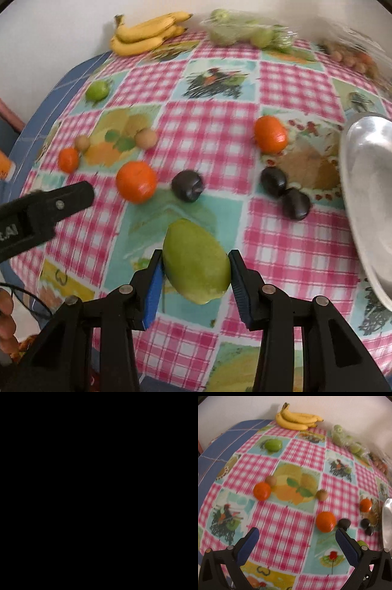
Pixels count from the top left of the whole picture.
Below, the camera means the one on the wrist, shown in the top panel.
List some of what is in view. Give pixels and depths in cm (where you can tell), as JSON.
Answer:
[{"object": "plate", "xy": [388, 211]}, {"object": "green mango", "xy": [197, 261], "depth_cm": 9.5}]

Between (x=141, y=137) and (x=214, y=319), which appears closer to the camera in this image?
(x=214, y=319)

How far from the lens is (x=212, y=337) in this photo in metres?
0.121

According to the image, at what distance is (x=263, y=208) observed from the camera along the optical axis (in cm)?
15.6

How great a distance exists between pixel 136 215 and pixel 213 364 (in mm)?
161

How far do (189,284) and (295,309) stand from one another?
0.188 feet

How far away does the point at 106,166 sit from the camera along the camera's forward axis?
0.212 meters

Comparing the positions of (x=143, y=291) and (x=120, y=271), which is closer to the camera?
(x=143, y=291)

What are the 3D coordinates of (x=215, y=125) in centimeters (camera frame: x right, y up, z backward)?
(2.2, 8.1, -20.0)

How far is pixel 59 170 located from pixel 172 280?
0.868 feet

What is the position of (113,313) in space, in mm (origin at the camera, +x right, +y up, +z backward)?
(-33, -46, -58)

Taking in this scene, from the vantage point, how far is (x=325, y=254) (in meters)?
0.128

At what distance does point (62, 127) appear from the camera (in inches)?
11.36

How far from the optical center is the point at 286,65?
22.5 cm

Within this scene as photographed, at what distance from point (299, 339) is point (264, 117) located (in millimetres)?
202

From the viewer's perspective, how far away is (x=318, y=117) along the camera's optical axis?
0.590 feet

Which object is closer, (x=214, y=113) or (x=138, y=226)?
(x=138, y=226)

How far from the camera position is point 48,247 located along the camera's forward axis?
0.188 m
